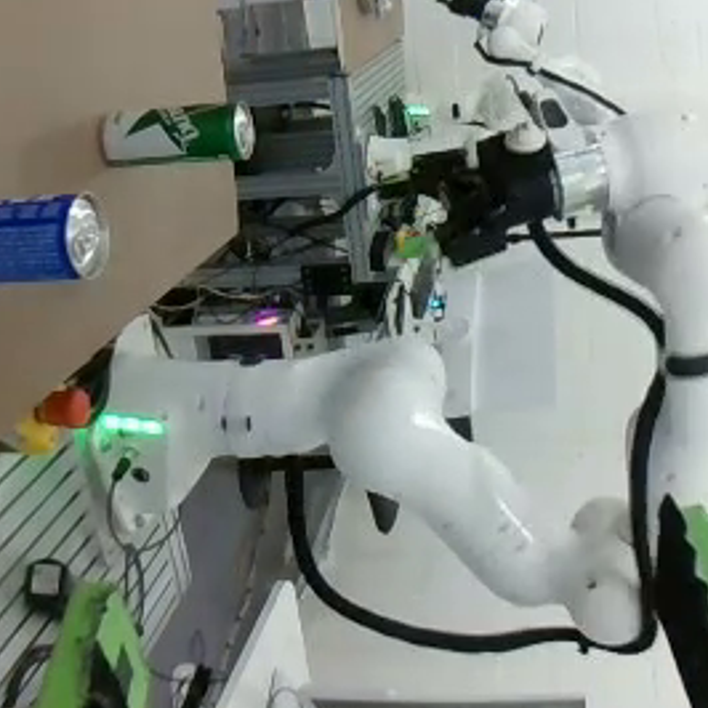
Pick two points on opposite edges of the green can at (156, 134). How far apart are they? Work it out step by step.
Actual span: about 13.9 cm
Edges: (102, 136), (253, 132)
Span in the image = sqrt((253 - 102)^2 + (136 - 132)^2) = 151 px
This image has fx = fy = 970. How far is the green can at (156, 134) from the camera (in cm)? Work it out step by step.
Distance from the camera = focal length * actual span / span in the image = 970 * 13.9 / 151 = 89.3 cm
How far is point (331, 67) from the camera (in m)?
2.97
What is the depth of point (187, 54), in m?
1.06
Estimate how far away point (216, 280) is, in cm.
314.9
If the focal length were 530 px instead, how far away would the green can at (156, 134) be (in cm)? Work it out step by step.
Distance from the camera = focal length * actual span / span in the image = 530 * 13.9 / 151 = 48.8 cm
